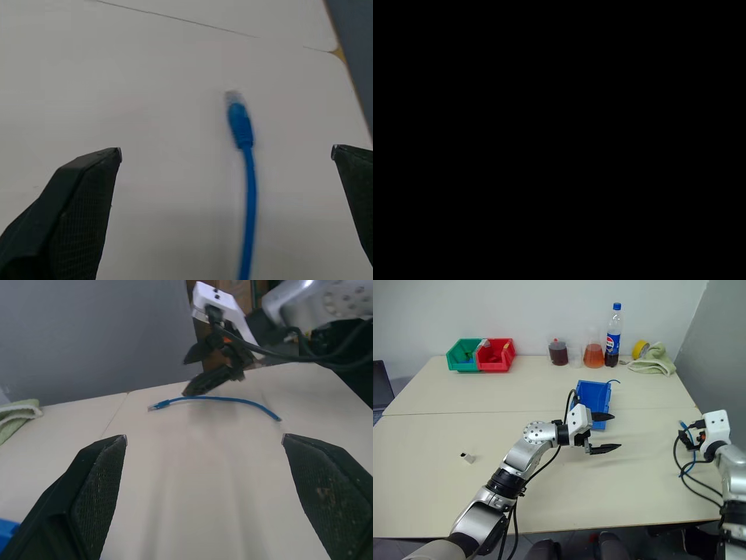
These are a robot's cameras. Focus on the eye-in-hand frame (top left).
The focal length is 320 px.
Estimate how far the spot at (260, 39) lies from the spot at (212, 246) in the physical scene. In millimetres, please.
It comes to 197 millimetres.
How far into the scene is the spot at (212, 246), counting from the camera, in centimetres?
Its depth is about 16.2 centimetres.
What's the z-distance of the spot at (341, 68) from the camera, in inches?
Around 11.3 inches.
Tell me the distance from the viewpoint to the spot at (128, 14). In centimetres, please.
25.8 centimetres.
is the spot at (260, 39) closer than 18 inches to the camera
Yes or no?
yes
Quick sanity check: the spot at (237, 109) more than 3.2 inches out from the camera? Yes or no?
yes
